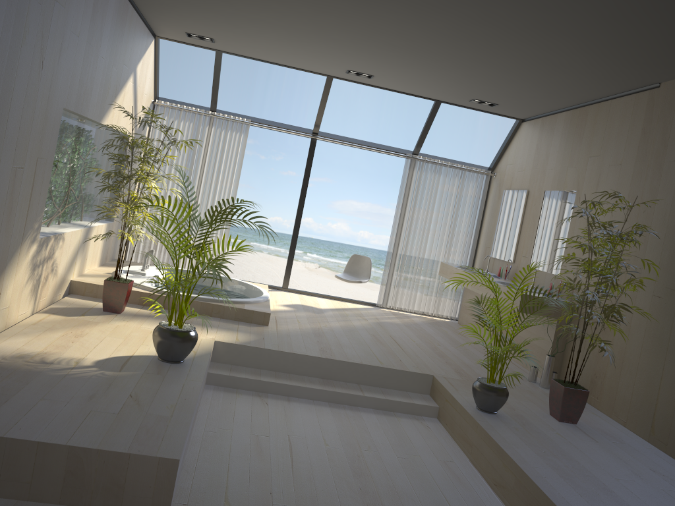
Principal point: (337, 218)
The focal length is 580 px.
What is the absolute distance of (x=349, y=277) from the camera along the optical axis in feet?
24.3

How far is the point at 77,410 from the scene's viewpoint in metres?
2.88

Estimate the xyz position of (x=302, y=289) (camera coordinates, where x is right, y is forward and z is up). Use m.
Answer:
(-1.07, 18.07, -2.22)

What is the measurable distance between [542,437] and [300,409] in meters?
1.66

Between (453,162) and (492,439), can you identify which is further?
(453,162)

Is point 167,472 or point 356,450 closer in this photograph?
point 167,472

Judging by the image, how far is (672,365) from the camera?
4116 mm

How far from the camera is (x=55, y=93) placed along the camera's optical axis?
13.2ft

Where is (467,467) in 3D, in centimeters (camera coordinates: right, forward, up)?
(84, 379, -162)

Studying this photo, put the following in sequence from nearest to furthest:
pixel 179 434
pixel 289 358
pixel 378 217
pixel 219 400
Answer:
pixel 179 434
pixel 219 400
pixel 289 358
pixel 378 217

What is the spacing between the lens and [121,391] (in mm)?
3230

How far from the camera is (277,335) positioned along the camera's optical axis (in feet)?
17.2

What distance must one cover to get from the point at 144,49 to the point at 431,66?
10.1 ft

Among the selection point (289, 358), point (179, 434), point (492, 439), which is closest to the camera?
point (179, 434)

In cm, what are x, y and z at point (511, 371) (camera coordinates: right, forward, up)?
(166, 559, -147)

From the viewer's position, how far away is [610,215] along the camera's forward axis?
17.0 feet

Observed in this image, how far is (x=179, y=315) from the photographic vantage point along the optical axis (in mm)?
3902

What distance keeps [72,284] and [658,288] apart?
488 cm

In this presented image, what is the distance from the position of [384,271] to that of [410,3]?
14.0 feet

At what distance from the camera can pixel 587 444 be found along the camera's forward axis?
3.89m

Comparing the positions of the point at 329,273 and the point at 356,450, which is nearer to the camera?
the point at 356,450

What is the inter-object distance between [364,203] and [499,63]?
1292cm

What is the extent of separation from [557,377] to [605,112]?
8.34 feet
